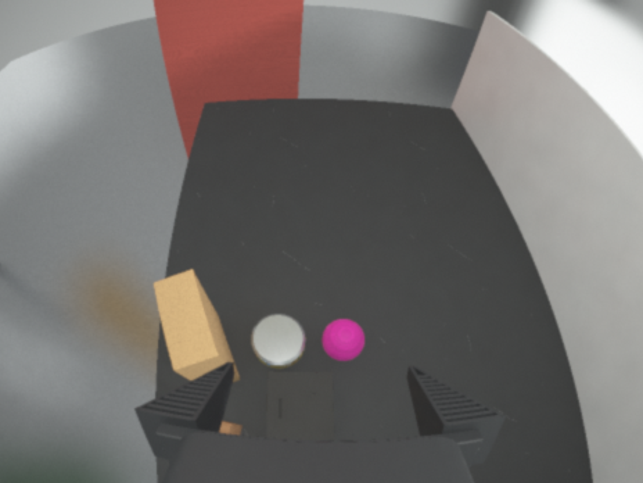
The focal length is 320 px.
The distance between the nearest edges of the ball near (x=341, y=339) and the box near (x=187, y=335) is 0.14 meters.
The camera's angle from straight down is 34 degrees.
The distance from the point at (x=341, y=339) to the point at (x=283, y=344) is 0.09 meters.
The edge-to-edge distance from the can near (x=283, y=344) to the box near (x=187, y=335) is 0.04 meters.
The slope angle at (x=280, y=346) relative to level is 0 degrees.
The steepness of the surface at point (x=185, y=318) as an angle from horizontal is 0 degrees.
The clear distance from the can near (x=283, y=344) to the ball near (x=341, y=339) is 0.03 meters.
